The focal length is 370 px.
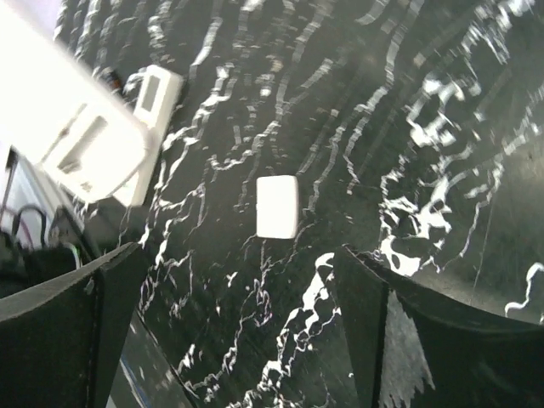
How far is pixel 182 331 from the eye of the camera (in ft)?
1.203

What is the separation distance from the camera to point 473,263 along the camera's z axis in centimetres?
21.6

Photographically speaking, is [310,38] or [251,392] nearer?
[310,38]

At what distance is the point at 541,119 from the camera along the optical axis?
7.80 inches

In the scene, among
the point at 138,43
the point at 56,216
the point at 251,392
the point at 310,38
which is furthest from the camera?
the point at 56,216

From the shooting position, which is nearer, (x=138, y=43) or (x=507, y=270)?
(x=507, y=270)

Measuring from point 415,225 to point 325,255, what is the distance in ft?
0.220

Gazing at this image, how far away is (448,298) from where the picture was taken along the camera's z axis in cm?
8.9

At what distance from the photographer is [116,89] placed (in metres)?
0.441

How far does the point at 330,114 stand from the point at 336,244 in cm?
9.5

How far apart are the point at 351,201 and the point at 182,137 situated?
19.5cm

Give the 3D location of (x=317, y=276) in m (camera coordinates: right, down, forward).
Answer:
(0.033, 0.054, 0.276)

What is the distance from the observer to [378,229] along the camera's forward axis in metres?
0.249

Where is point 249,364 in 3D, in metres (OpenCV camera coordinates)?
(-0.020, 0.137, 0.313)

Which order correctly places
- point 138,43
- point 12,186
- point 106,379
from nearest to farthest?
point 106,379 < point 138,43 < point 12,186

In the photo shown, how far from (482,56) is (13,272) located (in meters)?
0.468

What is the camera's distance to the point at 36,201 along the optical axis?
597 millimetres

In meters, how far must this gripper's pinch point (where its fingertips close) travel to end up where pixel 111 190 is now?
0.068

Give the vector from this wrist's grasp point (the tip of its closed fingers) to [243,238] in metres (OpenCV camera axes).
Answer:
(-0.011, 0.011, 0.171)

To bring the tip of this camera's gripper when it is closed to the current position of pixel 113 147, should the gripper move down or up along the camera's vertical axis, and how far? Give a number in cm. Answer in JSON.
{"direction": "up", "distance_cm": 4.3}

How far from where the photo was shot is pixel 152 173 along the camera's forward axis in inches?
15.73

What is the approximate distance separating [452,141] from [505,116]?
0.094 ft

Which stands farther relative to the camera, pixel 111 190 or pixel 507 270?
pixel 507 270

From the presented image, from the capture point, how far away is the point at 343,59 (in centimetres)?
26.7

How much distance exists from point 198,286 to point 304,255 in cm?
12.5

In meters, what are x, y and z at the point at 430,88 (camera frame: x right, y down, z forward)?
(0.097, -0.071, 0.231)

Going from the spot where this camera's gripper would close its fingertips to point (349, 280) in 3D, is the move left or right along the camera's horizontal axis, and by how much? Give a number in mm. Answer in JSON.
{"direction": "right", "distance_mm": 41}
